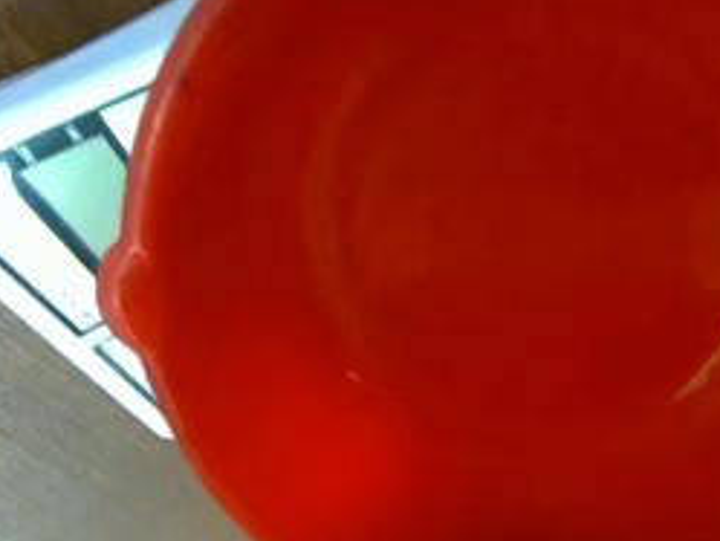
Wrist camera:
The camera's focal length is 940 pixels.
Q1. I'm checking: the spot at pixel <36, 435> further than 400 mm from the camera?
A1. No

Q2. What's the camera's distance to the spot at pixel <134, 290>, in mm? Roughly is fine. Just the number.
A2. 68

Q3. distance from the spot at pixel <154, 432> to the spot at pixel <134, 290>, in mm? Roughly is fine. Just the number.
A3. 292

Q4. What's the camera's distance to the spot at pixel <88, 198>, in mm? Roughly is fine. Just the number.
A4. 239

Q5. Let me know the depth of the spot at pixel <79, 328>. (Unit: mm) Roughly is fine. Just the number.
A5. 271

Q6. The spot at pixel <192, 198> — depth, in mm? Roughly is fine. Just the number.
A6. 72

